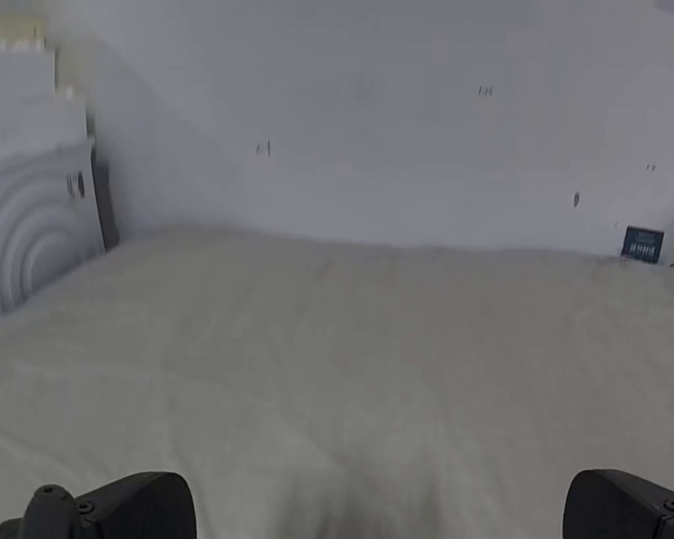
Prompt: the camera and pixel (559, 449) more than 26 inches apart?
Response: No

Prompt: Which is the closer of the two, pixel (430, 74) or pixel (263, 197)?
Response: Pixel (430, 74) is in front.

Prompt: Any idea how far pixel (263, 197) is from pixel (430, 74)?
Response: I'd say 24.3 inches.

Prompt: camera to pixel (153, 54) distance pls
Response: 39.9 inches or so.

